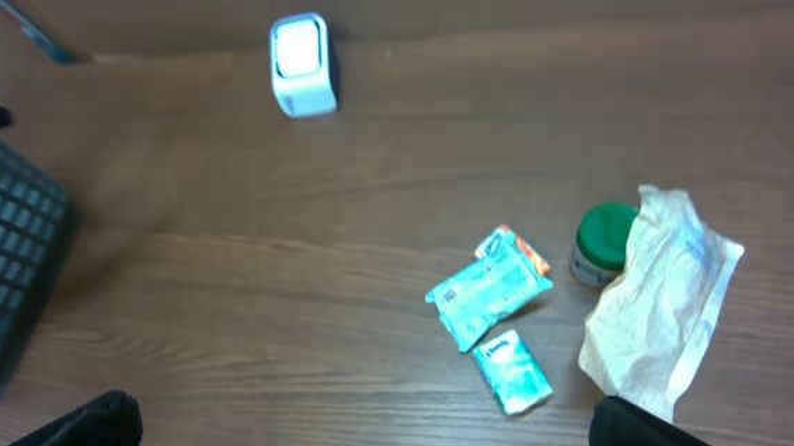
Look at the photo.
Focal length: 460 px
**Question:** Is the green-lidded jar most distant from the right or left edge of the photo?
**Answer:** left

**Question:** Turn the image a quarter turn counterclockwise. Which of the teal packet at pixel <508, 365> or the green-lidded jar would then be further right?
**Answer:** the teal packet

